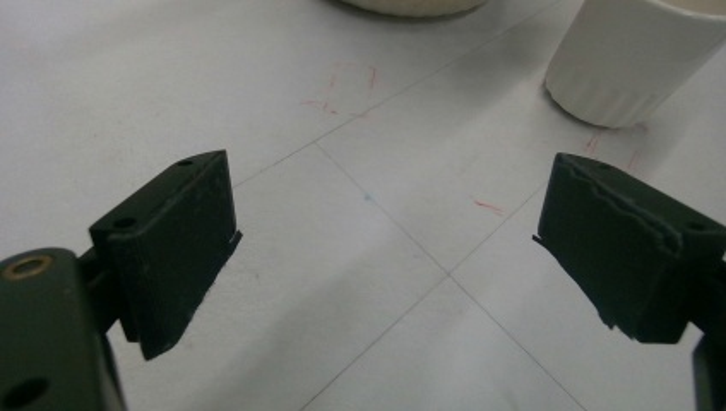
Operator: The white cup at column 637, row 55 and pixel column 358, row 91: distance?
Robot: Around 13.6cm, point to point.
Operator: Guess how far the white cup at column 637, row 55 is from the lens.
Robot: Somewhere near 17.0cm.
Operator: Find the difference in distance from the camera, pixel column 502, row 96 versus pixel column 660, row 367.
Robot: Looks like 7.8cm.
Operator: Quick one: depth of pixel column 259, row 76?
Robot: Close to 21.2cm.
Operator: From this vantage point, how far off is pixel column 168, row 131?
Robot: 18.4cm from the camera.
Operator: Say whether pixel column 358, row 91 is located less than 31cm from the camera that shot this.
Robot: Yes.
Operator: How far do you reckon pixel column 168, row 131 is from pixel column 24, row 40?
Robot: Around 11.5cm, point to point.
